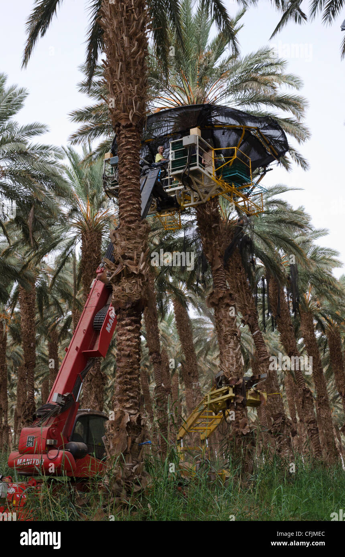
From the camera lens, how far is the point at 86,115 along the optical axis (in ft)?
59.0

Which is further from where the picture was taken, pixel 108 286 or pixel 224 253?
pixel 224 253

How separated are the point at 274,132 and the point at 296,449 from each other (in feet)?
34.6

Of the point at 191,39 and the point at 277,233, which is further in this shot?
the point at 277,233

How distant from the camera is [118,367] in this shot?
22.6ft

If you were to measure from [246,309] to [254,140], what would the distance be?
783 centimetres

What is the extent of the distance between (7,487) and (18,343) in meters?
29.2

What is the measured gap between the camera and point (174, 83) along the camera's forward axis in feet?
51.2

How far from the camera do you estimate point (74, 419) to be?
8758 millimetres

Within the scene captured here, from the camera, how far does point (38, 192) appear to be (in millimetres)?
18000

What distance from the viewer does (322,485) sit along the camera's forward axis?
29.7ft

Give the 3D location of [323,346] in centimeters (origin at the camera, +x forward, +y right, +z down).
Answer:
(3553, 1090, 488)

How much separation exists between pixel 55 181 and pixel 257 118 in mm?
8696

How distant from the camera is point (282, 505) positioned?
637 centimetres

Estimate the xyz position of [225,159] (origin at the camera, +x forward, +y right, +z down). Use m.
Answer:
(14.02, 1.50, -3.39)

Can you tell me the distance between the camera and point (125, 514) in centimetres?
552

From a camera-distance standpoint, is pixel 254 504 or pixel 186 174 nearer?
pixel 254 504

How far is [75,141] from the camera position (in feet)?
59.0

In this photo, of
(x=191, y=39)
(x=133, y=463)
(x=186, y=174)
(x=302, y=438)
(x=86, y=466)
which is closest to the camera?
(x=133, y=463)

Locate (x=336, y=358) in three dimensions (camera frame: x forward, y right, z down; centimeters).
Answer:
(2767, 921, 450)

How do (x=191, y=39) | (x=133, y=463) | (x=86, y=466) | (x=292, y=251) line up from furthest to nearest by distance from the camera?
(x=292, y=251) → (x=191, y=39) → (x=86, y=466) → (x=133, y=463)

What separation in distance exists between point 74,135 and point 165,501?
14.8 m

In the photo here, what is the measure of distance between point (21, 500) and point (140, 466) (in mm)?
1509
